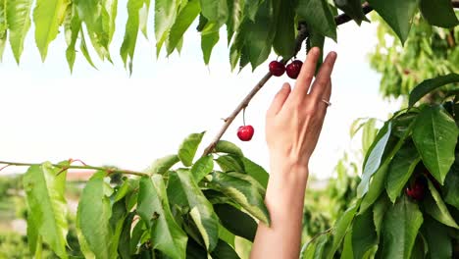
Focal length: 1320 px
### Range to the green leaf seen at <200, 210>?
around 181.2 cm

